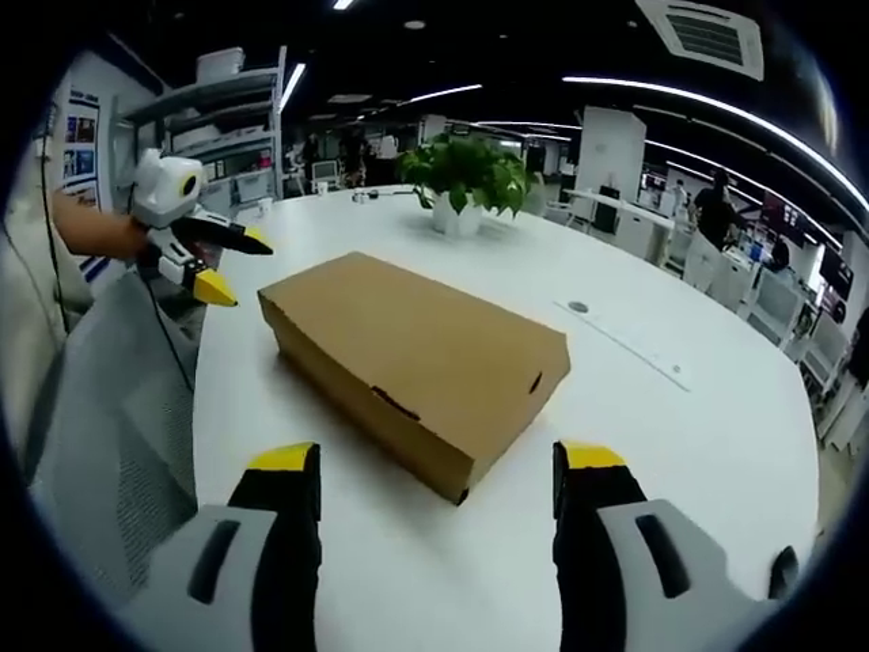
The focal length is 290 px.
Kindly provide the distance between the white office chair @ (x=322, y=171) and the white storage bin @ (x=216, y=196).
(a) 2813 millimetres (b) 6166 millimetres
a
